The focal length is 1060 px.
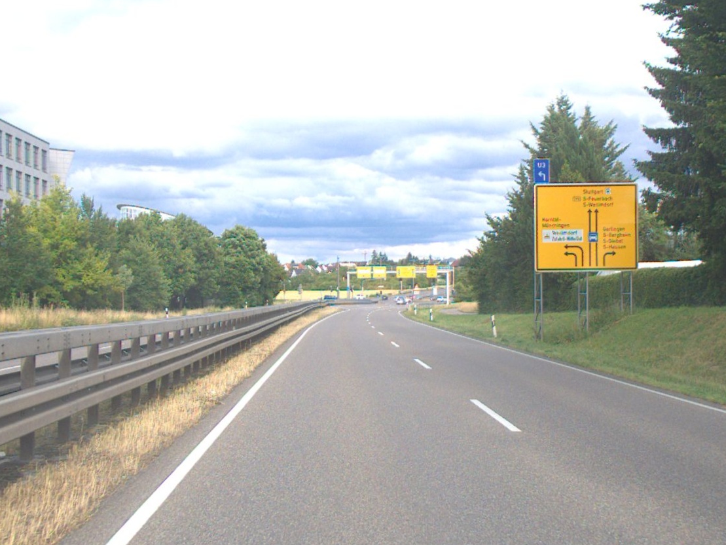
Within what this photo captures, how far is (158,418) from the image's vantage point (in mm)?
12601

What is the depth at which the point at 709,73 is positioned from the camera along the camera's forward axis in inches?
855

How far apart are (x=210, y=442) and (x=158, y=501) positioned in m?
3.42

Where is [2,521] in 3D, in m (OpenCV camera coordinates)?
(-2.34, 1.54, 6.83)

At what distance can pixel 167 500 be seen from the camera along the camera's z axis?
8.06 m

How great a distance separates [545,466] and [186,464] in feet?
11.1

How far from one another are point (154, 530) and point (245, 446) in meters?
4.02

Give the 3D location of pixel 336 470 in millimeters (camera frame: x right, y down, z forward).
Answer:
(-243, 1706, 9498)

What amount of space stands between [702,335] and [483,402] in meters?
16.1

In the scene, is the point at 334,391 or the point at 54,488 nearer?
the point at 54,488

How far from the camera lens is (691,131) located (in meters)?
43.4

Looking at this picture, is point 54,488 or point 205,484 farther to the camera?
point 205,484

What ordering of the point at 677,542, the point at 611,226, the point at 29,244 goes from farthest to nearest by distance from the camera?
the point at 29,244 > the point at 611,226 > the point at 677,542

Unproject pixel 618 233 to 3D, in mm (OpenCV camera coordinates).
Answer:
(9974, -1440, 41332)

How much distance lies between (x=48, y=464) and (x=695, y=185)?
3864 cm

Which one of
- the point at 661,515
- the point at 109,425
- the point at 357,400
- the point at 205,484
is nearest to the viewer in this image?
the point at 661,515

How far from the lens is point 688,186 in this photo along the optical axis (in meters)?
44.1

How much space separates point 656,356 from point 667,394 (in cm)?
1226

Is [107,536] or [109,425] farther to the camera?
[109,425]

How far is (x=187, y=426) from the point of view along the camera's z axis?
1249cm

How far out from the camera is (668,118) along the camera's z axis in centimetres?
4721

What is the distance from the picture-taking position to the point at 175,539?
266 inches

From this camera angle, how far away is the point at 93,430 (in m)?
12.0
